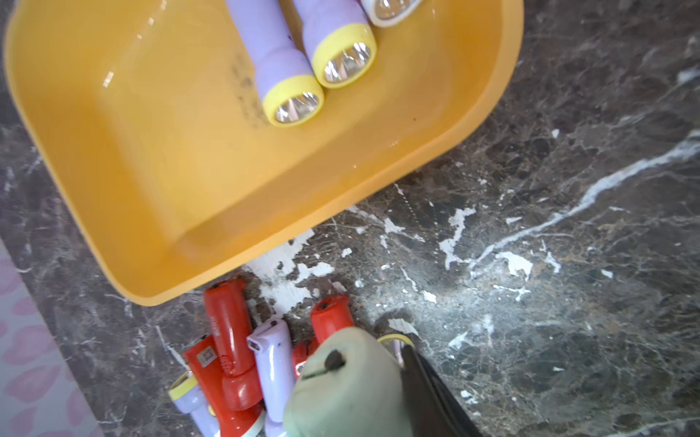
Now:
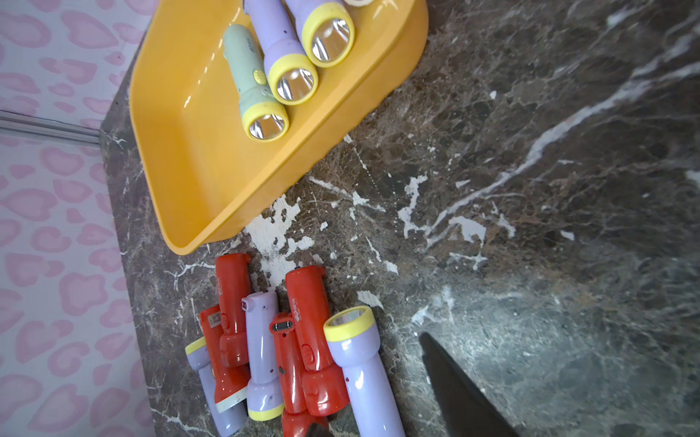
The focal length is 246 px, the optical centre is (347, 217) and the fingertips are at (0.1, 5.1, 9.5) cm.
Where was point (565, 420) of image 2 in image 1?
[582, 415]
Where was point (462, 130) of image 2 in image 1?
[518, 166]
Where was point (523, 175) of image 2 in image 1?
[575, 218]
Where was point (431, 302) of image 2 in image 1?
[471, 329]
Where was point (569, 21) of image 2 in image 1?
[643, 69]
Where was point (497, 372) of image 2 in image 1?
[528, 384]
